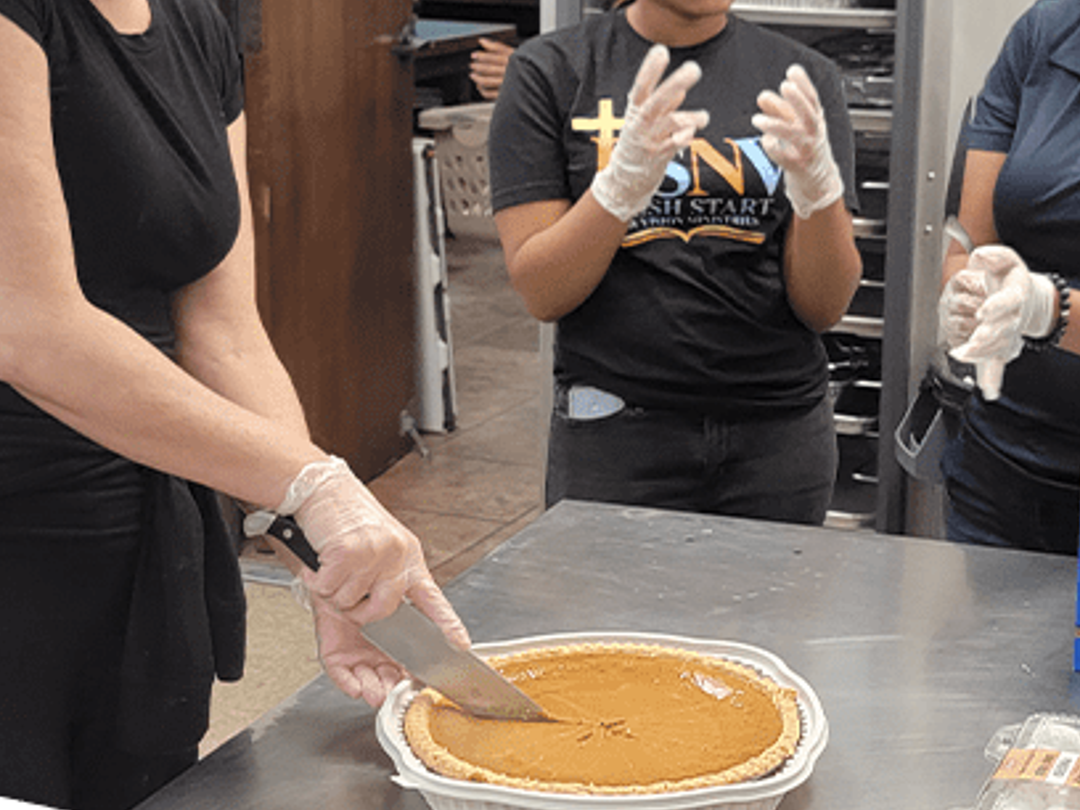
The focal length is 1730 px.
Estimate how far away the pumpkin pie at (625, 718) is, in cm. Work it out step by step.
Edges: (404, 718), (801, 718)
Real size ≈ 29.9 cm
Size in pixels = 801 − 404 = 397 px
Distance from the camera = focal length × real size ÷ size in pixels = 1730 × 29.9 ÷ 397 = 130.3 cm
